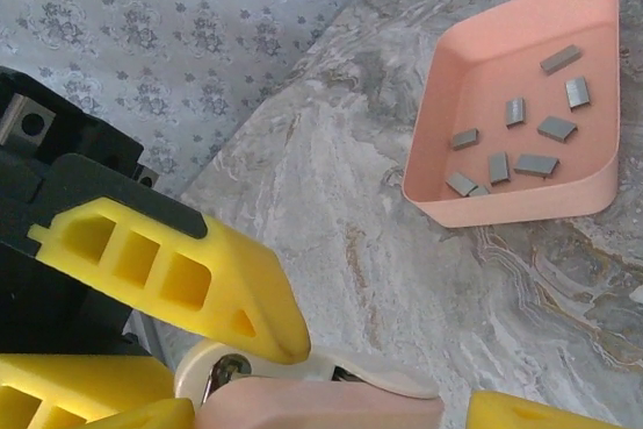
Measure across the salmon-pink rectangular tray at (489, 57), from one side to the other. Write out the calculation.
Real size ~ 13.2 cm
Edge pixels: (423, 100), (619, 97)
Size in the image = sqrt((619 - 423)**2 + (100 - 97)**2) = 196 px
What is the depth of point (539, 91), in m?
0.339
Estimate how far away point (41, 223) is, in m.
0.102
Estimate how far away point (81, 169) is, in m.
0.104
